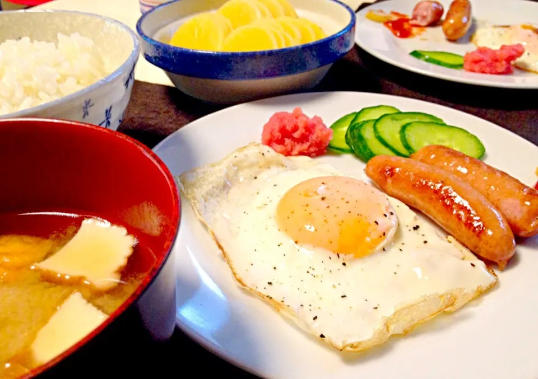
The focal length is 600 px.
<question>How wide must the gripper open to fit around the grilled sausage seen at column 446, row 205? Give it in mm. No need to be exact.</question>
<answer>About 21 mm.</answer>
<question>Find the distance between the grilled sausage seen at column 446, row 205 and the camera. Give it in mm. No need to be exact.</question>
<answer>About 260 mm.</answer>
